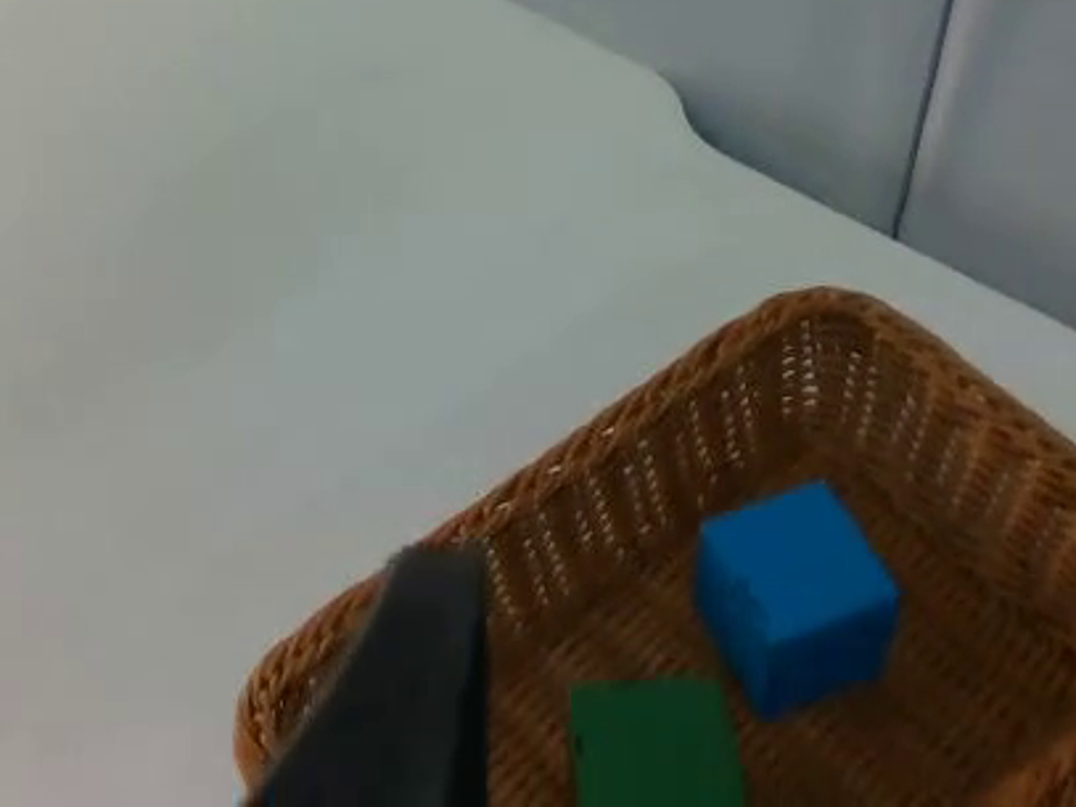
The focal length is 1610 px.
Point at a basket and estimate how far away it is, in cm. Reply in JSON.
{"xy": [1064, 620], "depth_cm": 57.6}
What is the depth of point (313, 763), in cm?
8.3
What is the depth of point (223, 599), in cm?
61.2
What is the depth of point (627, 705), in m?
0.509
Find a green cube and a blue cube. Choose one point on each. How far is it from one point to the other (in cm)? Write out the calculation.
Green cube: at (654, 742), depth ≈ 50.0 cm
Blue cube: at (794, 588), depth ≈ 53.7 cm
Difference in the image plane ≈ 6.4 cm
Depth difference = 53.7 - 50.0 = 3.7 cm
Total distance = √(difference in the image plane² + depth difference²) = √(6.4² + 3.7²) = 7.4 cm
